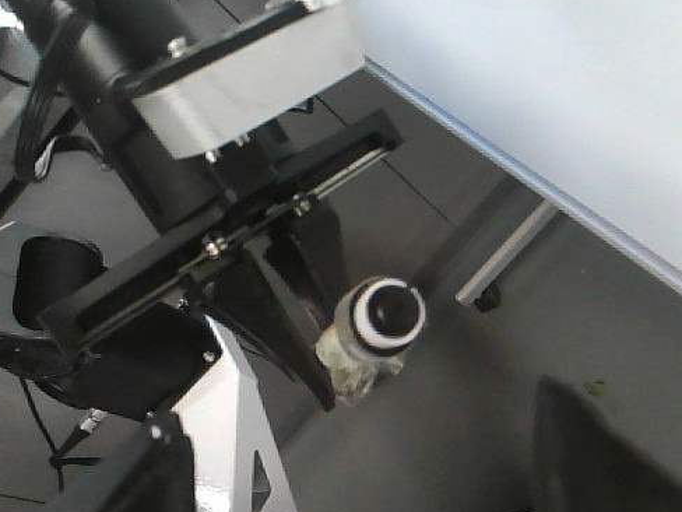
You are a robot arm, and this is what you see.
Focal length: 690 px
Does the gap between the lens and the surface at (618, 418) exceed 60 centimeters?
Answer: yep
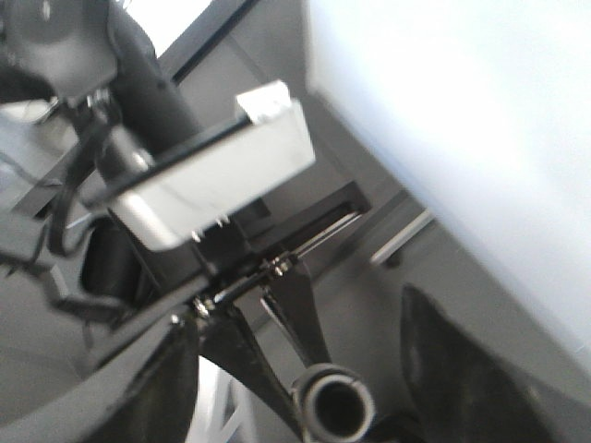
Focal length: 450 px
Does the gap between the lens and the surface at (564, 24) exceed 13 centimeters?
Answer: yep
